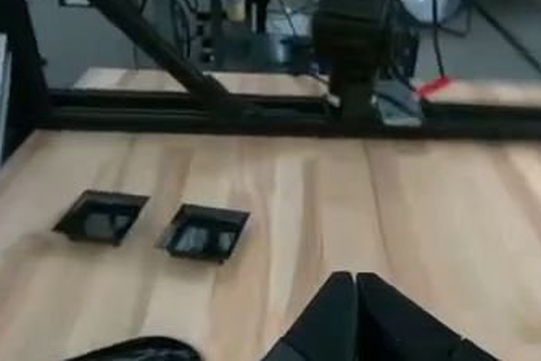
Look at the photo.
> Can you tell how far the small black square plate at <202, 232> is from the camera? Report lengths in cm.
44.0
> Does a 4 centimeters opening suffice to grasp the small black square plate at <202, 232> across its width? Answer yes or no.
no
